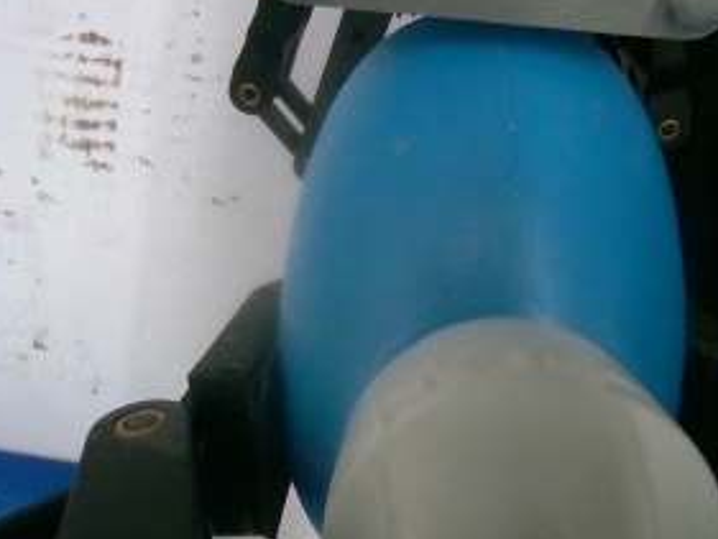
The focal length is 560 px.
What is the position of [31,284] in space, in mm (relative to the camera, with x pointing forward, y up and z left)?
(342, -9, 193)

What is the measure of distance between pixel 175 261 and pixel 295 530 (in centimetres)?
19.2

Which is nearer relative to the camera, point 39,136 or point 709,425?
point 709,425

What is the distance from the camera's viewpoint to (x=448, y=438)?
2.01 inches

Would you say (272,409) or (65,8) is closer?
(272,409)

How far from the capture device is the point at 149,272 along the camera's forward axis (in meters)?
0.34

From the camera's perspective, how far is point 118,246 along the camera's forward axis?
1.094ft

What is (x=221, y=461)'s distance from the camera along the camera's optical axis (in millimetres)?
75

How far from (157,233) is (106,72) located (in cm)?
9.0

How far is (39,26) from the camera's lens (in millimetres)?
310

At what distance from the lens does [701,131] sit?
1.165 ft

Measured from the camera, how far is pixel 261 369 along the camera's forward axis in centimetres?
7.8

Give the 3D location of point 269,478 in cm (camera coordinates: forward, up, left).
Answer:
(7.9, -3.0, 1.2)

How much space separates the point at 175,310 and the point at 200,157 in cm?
9.2

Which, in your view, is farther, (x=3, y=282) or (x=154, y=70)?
(x=3, y=282)

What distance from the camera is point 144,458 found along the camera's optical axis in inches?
2.56

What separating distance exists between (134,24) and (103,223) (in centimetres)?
11.1

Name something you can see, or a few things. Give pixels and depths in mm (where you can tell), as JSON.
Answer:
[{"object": "white cap", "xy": [522, 471], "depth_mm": 49}, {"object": "bottle", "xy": [479, 228]}]
